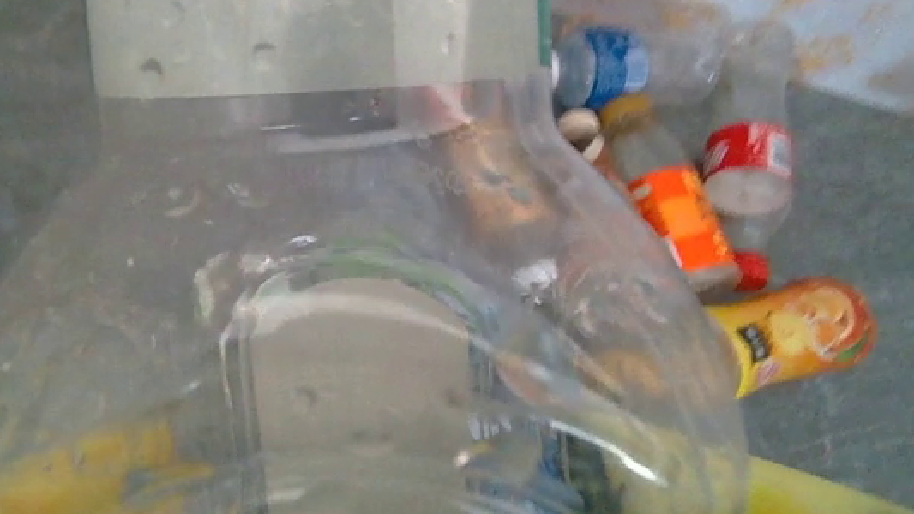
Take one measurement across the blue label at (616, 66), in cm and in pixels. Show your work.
Physical size ≈ 5.2 cm
Edges: (615, 29), (617, 96)
Apparent size = sqrt((617 - 615)^2 + (96 - 29)^2) = 67 px
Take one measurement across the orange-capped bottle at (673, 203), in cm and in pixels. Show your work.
Physical size ≈ 15.9 cm
Edges: (621, 99), (718, 293)
Apparent size = sqrt((718 - 621)^2 + (293 - 99)^2) = 217 px
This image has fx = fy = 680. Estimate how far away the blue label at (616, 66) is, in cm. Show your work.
Distance = focal length * physical size / apparent size = 680 * 5.2 / 67 = 52.8 cm
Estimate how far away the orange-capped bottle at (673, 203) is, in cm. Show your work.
Distance = focal length * physical size / apparent size = 680 * 15.9 / 217 = 49.8 cm
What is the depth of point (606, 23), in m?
0.618
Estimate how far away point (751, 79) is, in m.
0.570
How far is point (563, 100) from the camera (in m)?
0.527
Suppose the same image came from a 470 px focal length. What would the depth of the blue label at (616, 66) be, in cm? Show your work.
Distance = focal length * physical size / apparent size = 470 * 5.2 / 67 = 36.5 cm
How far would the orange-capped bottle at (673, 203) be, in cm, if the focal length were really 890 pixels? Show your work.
Distance = focal length * physical size / apparent size = 890 * 15.9 / 217 = 65.2 cm
